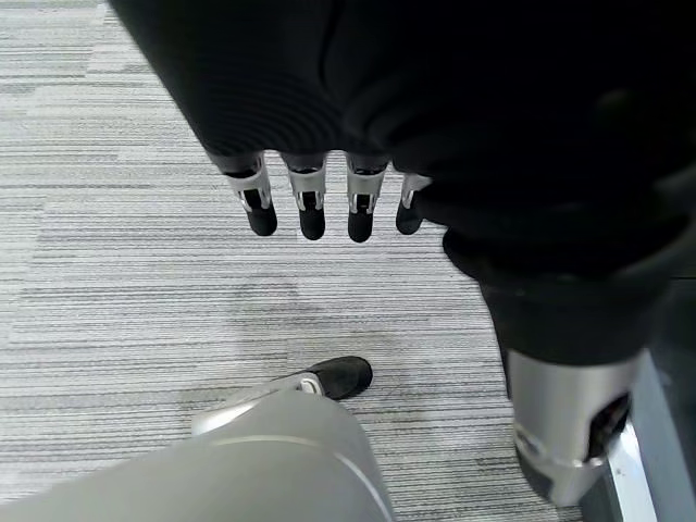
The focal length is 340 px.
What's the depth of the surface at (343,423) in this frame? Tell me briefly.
It's 6.9 inches away.
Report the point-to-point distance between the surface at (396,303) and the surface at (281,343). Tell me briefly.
They're about 8.8 inches apart.
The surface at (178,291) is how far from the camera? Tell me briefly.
About 24.0 inches.
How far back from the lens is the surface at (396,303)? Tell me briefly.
I'd estimate 25.3 inches.
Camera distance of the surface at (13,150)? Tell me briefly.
The depth is 27.2 inches.
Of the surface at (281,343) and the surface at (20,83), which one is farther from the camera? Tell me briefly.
The surface at (20,83) is the farther one.
